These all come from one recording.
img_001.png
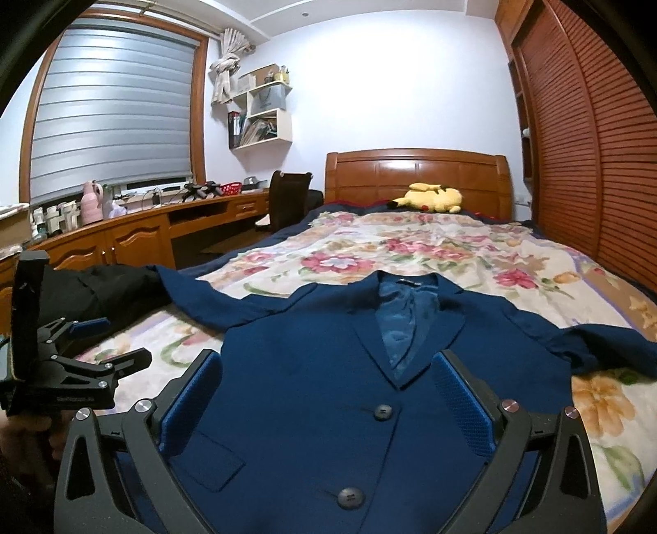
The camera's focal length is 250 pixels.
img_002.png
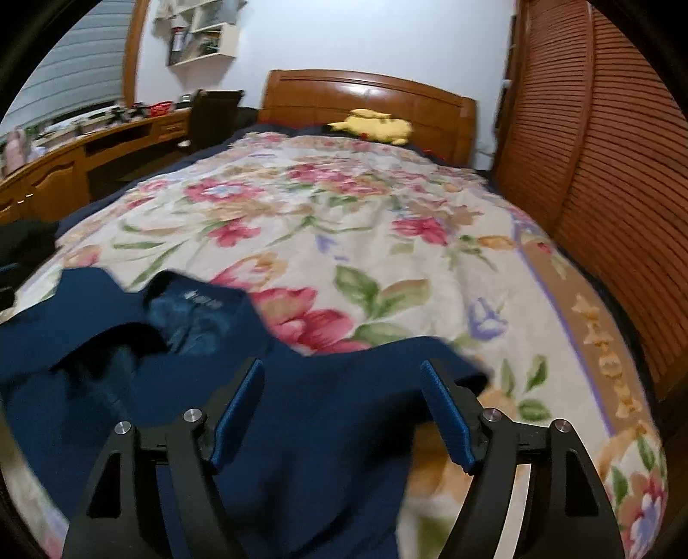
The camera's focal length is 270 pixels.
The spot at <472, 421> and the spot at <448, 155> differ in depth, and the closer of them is the spot at <472, 421>.
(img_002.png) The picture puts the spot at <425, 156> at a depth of 1.40 m.
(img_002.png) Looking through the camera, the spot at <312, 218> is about 0.58 m away.
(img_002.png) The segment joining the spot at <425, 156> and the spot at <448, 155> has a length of 0.27 m.
